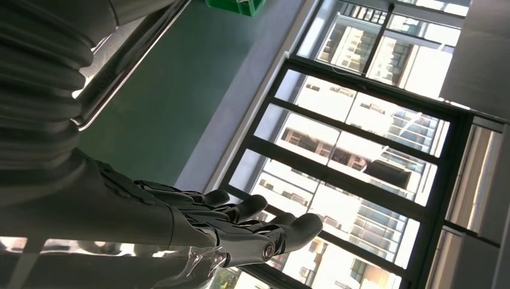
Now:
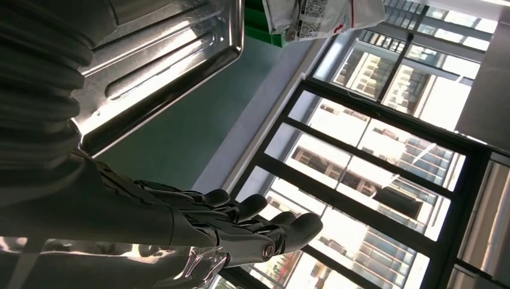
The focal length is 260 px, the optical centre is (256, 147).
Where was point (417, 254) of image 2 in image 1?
[408, 221]
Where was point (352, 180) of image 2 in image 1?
[341, 155]
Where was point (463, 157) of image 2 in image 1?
[447, 124]
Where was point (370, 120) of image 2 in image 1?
[356, 95]
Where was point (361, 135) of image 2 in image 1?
[348, 112]
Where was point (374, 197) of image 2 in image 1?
[364, 170]
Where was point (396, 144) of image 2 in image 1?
[382, 118]
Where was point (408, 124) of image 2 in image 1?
[394, 96]
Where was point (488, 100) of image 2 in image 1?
[469, 66]
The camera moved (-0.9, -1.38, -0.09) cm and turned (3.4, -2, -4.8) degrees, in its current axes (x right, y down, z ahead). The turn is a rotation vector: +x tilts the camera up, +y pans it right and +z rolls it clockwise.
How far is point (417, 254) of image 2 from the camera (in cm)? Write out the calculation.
In image 1: (408, 221)
Lens distortion: small
With the camera's turn undone = (408, 221) rotated by (-3.4, 2, 4.8) degrees = (416, 253)
Shift in x = 416 - 417 = -1 px, too small to triangulate
Estimated depth ≈ 221.0 cm
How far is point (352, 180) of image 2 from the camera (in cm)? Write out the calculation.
In image 1: (341, 155)
Lens distortion: small
With the camera's turn undone = (341, 155) rotated by (-3.4, 2, 4.8) degrees = (350, 178)
Shift in x = 350 - 352 = -2 px, too small to triangulate
Estimated depth ≈ 261.5 cm
